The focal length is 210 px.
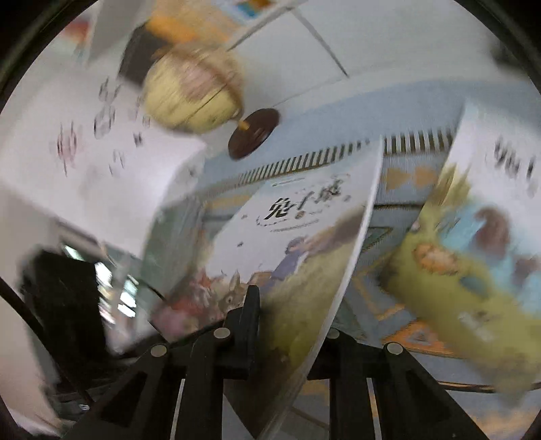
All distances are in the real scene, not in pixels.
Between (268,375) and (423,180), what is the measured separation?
192 millimetres

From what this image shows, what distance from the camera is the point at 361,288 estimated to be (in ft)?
0.509

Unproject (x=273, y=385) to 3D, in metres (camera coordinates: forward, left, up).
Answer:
(0.077, 0.000, -0.065)

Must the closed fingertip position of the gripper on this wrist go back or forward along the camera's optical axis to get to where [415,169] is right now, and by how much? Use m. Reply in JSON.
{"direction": "forward", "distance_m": 0.026}

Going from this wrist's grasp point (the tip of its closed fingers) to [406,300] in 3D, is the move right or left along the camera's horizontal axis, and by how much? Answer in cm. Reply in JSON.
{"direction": "right", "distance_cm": 9.8}

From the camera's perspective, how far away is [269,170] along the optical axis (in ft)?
1.021

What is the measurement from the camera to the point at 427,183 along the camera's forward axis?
0.143 meters

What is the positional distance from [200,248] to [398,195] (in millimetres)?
318

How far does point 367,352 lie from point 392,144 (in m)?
0.207

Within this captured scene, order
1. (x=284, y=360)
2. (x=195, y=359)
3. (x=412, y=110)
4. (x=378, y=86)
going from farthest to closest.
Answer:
(x=378, y=86) > (x=412, y=110) > (x=284, y=360) > (x=195, y=359)

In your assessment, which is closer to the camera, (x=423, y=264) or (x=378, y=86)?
(x=423, y=264)

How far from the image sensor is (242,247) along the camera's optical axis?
0.565ft

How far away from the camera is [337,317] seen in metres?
0.159

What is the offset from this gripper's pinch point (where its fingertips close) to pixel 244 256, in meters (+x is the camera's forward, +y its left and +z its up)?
(0.034, 0.024, 0.023)

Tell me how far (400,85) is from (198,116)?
30.7 cm

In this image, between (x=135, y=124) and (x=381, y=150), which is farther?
(x=135, y=124)

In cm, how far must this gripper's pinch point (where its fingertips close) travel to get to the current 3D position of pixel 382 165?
16.6

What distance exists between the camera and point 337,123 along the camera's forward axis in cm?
25.2

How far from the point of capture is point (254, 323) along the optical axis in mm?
87

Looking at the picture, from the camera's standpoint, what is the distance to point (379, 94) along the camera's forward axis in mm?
219

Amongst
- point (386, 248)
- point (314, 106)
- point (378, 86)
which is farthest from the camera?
point (314, 106)

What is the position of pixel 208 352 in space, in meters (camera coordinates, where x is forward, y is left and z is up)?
(0.065, 0.023, -0.041)

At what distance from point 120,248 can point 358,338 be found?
1.671 meters

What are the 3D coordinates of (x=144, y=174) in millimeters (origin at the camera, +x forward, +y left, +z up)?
(1366, 1019, 517)

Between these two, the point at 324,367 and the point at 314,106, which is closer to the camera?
the point at 324,367

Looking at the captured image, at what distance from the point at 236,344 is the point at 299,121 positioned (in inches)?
13.91

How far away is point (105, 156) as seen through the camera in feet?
3.627
